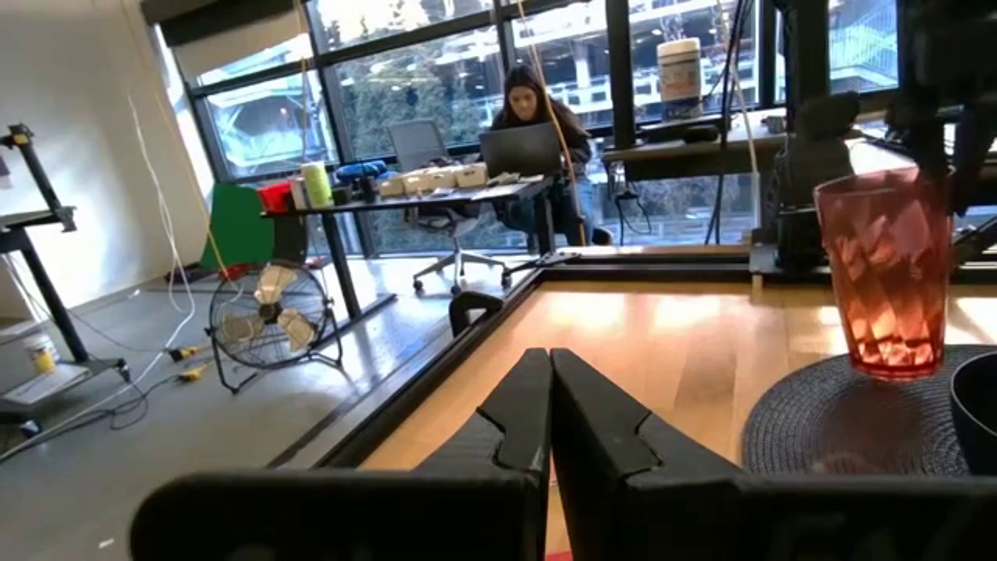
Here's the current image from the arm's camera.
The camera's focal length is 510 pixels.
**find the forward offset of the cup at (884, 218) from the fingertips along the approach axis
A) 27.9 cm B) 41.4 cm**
A

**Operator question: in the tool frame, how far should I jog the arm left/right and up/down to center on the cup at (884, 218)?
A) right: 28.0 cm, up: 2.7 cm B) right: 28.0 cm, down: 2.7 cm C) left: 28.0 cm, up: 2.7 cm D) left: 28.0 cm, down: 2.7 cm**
B

